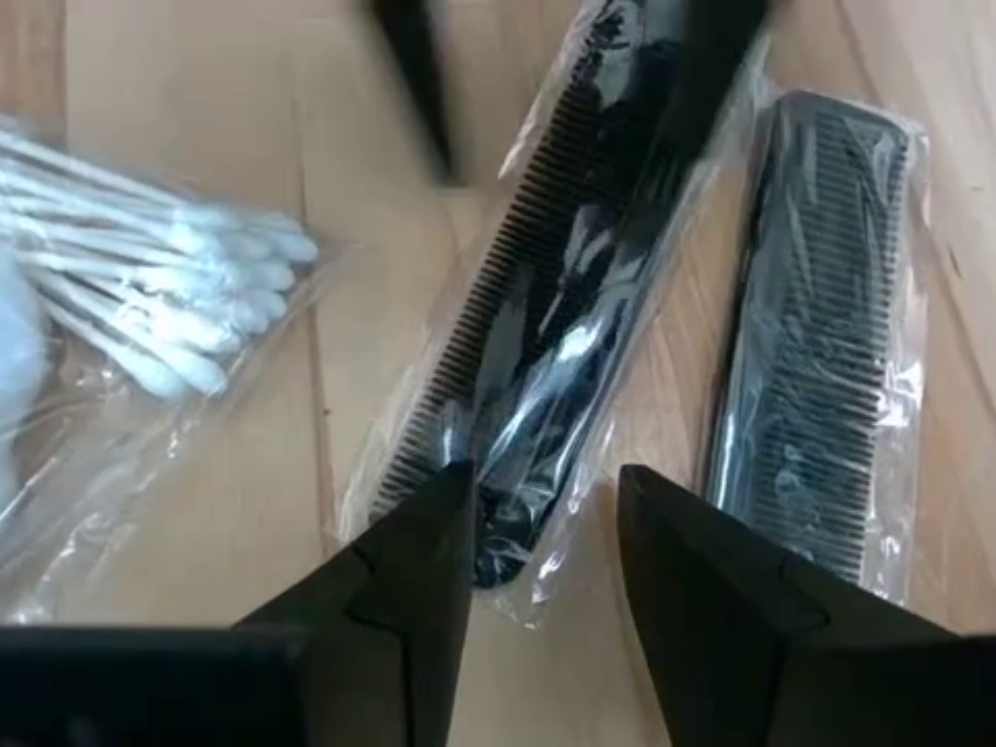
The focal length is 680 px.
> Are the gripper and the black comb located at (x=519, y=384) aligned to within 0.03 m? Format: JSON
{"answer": true}
